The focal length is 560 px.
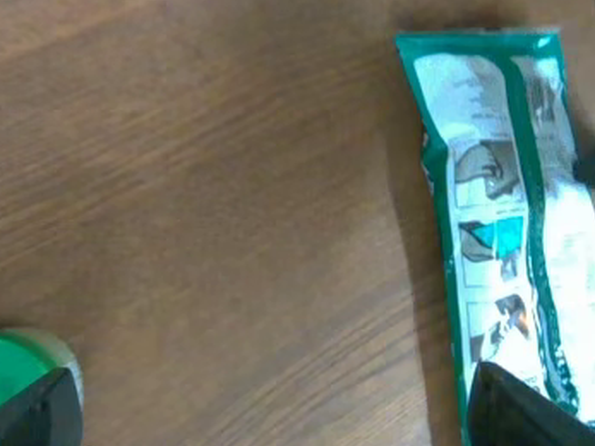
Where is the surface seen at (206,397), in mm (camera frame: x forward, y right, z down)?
(315, -51, 98)

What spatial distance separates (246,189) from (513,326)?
186mm

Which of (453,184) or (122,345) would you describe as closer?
(122,345)

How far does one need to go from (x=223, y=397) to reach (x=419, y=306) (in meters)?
0.133

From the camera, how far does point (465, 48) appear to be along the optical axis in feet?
1.257

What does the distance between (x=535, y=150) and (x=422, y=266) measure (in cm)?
11.3

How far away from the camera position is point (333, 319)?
341 millimetres

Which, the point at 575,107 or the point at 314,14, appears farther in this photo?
the point at 575,107

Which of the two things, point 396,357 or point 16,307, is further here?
point 396,357

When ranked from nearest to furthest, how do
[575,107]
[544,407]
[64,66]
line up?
1. [544,407]
2. [64,66]
3. [575,107]

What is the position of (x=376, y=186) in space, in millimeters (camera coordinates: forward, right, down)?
(362, 51, -24)

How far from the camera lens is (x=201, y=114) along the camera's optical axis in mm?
339

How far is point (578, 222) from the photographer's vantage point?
377 millimetres

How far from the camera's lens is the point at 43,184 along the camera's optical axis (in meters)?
0.309

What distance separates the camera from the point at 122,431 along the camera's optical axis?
30.1 centimetres

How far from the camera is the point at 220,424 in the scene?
315 millimetres

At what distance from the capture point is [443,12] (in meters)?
0.397

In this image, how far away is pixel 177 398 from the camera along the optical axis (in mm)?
311

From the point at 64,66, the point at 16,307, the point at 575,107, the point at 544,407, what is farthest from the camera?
the point at 575,107

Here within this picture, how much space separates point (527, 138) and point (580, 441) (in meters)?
0.339

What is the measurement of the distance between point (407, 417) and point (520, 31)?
0.927ft

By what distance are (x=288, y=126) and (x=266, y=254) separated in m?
0.083

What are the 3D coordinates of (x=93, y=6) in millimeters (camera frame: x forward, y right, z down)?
(331, -125, -133)
